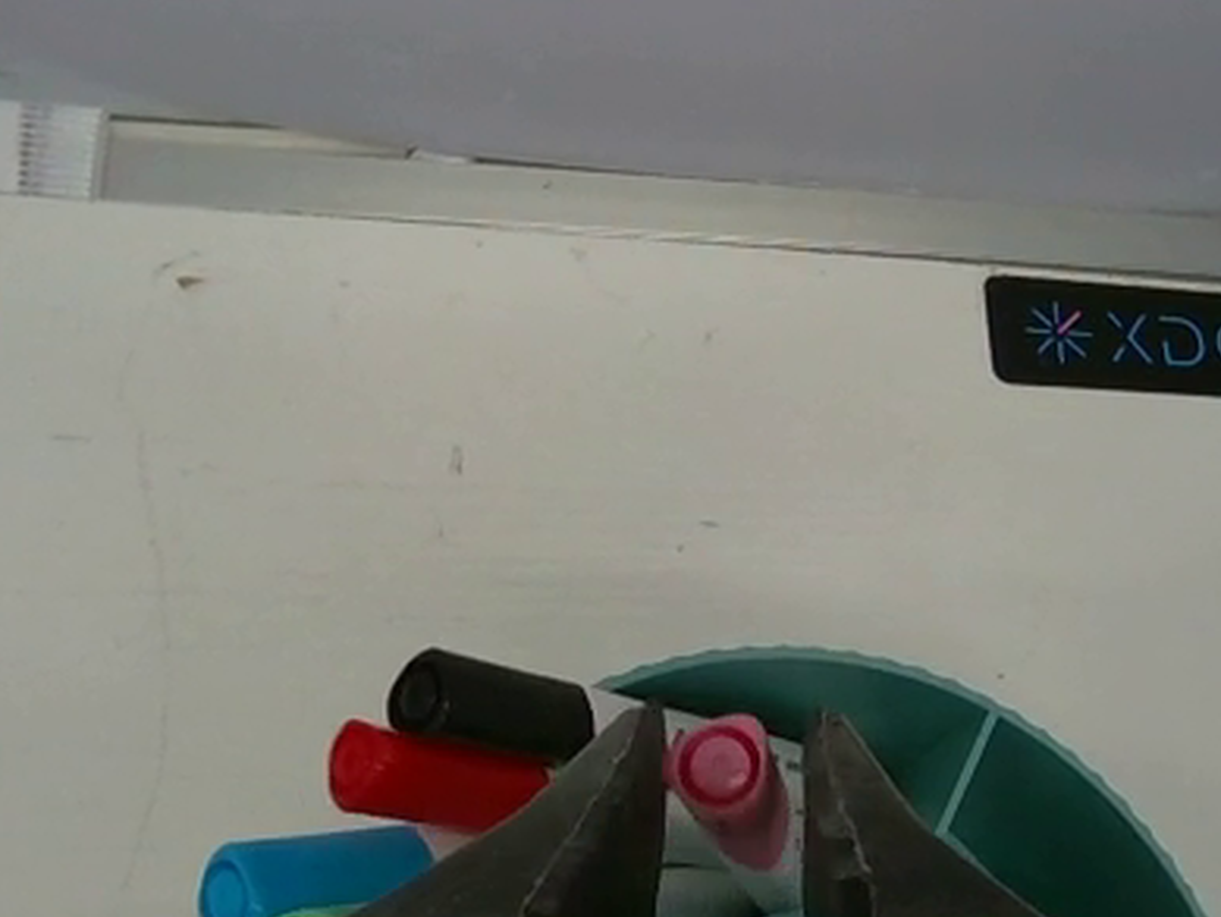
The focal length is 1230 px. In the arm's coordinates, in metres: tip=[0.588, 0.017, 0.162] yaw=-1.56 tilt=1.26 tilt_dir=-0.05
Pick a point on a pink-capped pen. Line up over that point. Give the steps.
Pink-capped pen: pixel (723, 774)
Spot straight below the gripper: (730, 742)
Error right in the image ≈ -0.002 m
Error up in the image ≈ -0.008 m
Image right, in the arm's axes = (cos(yaw), sin(yaw)) = (cos(-1.56), sin(-1.56)) = (0.011, -1.000)
Image up, in the arm's axes = (-sin(yaw), cos(yaw)) = (1.000, 0.011)
Move = error right × image right + error up × image up = -0.002 × (0.011, -1.000) + (-0.008) × (1.000, 0.011) = (-0.008, 0.002) m
New position = tip + move = (0.588, 0.017) + (-0.008, 0.002) = (0.580, 0.019) m
Distance to move = √((-0.008)² + 0.002²) = 0.008 m
Already lined up (within 0.02 m)? 0.008 < 0.02, so yes
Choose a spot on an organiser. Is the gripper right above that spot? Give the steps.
Organiser: pixel (1034, 811)
Spot straight below the gripper: (730, 742)
Error right in the image ≈ 0.062 m
Error up in the image ≈ 0.006 m (as if seen from straight overhead; perspective puts the point's pixel below the landing spot)
Image right, in the arm's axes = (cos(yaw), sin(yaw)) = (cos(-1.56), sin(-1.56)) = (0.011, -1.000)
Image up, in the arm's axes = (-sin(yaw), cos(yaw)) = (1.000, 0.011)
Move = error right × image right + error up × image up = 0.062 × (0.011, -1.000) + 0.006 × (1.000, 0.011) = (0.007, -0.062) m
New position = tip + move = (0.588, 0.017) + (0.007, -0.062) = (0.595, -0.045) m
Distance to move = √(0.007² + (-0.062)²) = 0.062 m
Lined up (within 0.02 m)? 0.062 ≥ 0.02, so no
